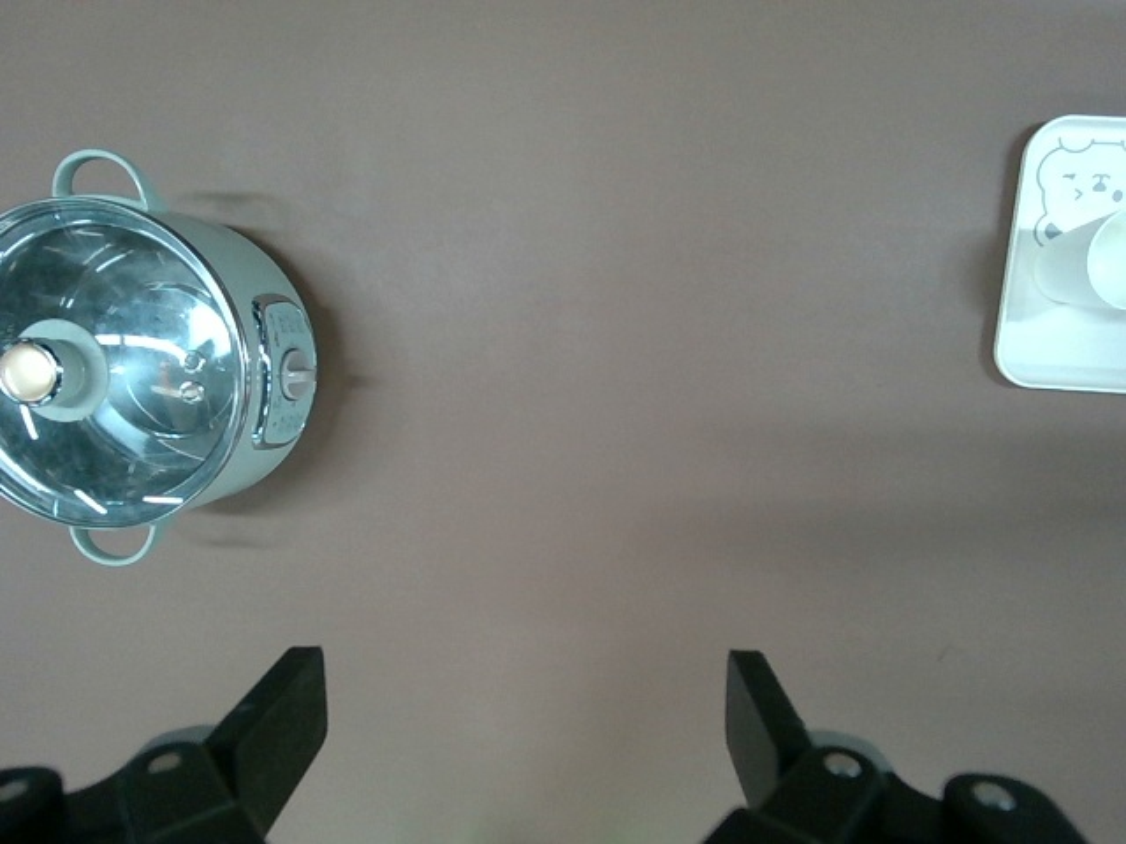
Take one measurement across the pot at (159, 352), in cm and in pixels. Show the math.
True size ~ 25.9 cm
Edge pixels: (20, 506), (221, 227)
Apparent size = sqrt((221 - 20)**2 + (506 - 227)**2) = 344 px
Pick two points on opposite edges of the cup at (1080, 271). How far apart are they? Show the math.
True size ~ 5.9 cm
Edge pixels: (1080, 227), (1080, 305)
Apparent size = 305 - 227 = 78 px
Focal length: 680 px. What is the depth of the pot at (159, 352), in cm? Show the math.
Depth = focal length * true size / apparent size = 680 * 25.9 / 344 = 51.2 cm
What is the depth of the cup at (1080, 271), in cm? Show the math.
Depth = focal length * true size / apparent size = 680 * 5.9 / 78 = 51.4 cm
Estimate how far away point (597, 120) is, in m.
0.574
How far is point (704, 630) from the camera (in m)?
0.631
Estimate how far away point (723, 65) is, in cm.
56.3
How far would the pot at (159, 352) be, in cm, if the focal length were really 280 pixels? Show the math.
Depth = focal length * true size / apparent size = 280 * 25.9 / 344 = 21.1 cm
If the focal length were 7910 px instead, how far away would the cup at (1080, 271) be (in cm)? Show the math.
Depth = focal length * true size / apparent size = 7910 * 5.9 / 78 = 598.3 cm
